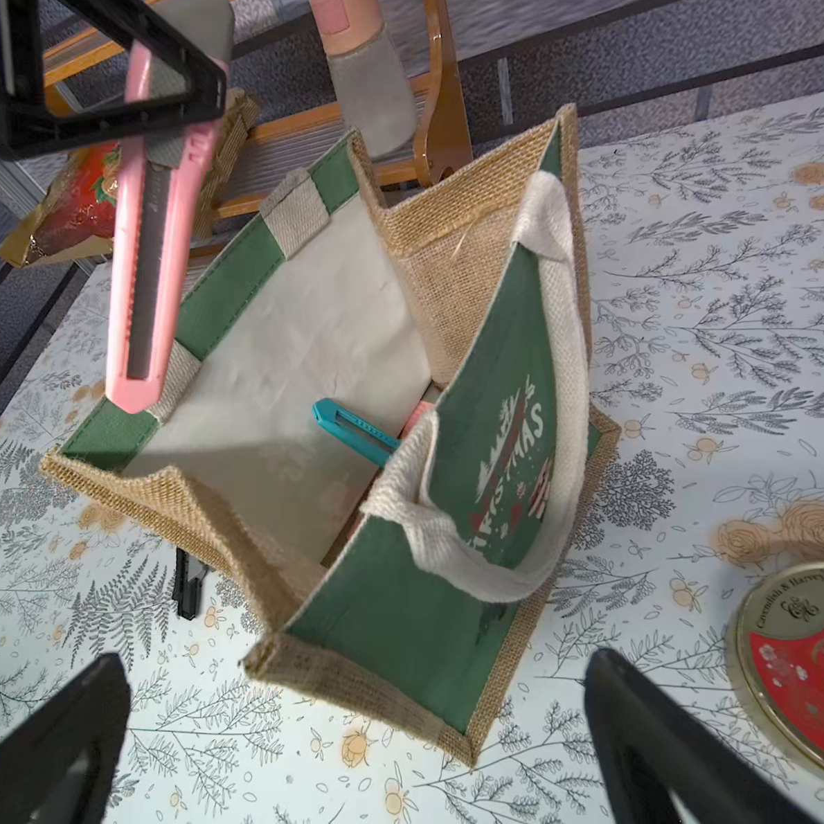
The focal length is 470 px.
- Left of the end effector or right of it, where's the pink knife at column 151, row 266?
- Left, that's it.
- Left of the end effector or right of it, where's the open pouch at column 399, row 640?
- Right, that's it.
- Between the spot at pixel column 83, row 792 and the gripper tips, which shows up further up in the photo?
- In the photo, the gripper tips appear further up.
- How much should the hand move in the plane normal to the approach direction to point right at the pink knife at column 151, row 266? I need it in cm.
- The in-plane displacement from the gripper axis to the pink knife at column 151, row 266 amounts to 8.5 cm to the left and 5.2 cm up.
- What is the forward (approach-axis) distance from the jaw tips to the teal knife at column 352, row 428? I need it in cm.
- Roughly 23.5 cm ahead of the tips.
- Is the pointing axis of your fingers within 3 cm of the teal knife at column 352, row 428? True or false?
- False.
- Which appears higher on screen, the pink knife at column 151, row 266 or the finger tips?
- The pink knife at column 151, row 266 is higher in the photo.
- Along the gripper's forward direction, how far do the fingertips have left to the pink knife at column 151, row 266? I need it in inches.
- Approximately 5.4 in.
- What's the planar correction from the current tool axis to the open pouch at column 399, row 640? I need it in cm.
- The gripper should go 1.8 cm to the right and 7.5 cm down.
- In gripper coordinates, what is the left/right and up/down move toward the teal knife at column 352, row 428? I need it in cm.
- In the gripper's own frame, pointing the fingers straight at the teal knife at column 352, row 428 calls for a shift of 0.2 cm to the left and 7.3 cm down.
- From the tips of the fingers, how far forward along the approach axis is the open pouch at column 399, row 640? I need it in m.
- It's 0.069 m.
